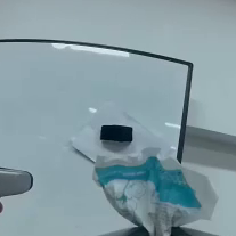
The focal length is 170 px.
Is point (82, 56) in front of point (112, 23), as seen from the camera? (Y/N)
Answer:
Y
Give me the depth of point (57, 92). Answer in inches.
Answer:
28.9
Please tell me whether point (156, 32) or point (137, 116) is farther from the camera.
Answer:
point (156, 32)
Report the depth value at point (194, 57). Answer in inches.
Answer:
37.7
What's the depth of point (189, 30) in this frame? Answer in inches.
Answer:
41.3
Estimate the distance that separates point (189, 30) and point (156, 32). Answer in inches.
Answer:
9.1
